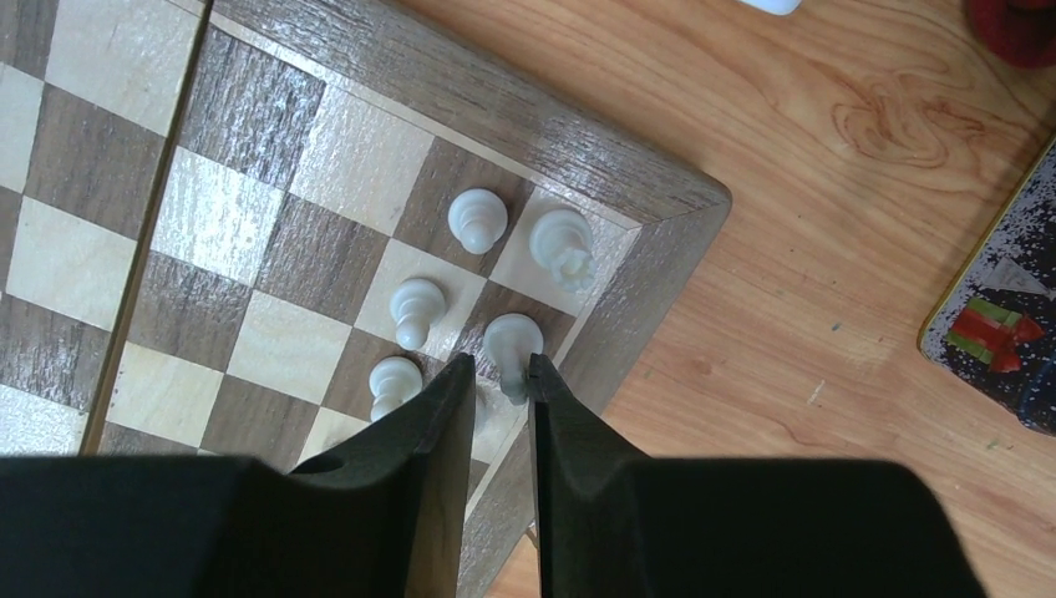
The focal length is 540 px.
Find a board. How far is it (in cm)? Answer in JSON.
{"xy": [339, 118], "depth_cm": 13.5}
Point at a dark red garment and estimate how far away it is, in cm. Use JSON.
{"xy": [1024, 40], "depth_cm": 14.8}
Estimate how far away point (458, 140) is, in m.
0.14
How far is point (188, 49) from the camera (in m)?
0.13
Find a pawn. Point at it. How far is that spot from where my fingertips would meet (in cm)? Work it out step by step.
Where the fingertips would meet: at (501, 366), depth ≈ 14.9 cm
Pawn: at (478, 218), depth ≈ 14.2 cm
Ahead = object depth − fingertip depth = 14.2 − 14.9 = -0.7 cm
Right of the fingertips ≈ -0.6 cm
Down from the fingertips ≈ -4.0 cm
Distance = √(ahead² + right² + down²) = √((-0.7)² + (-0.6)² + (-4.0)²) = 4.1 cm
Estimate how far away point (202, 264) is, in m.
0.15
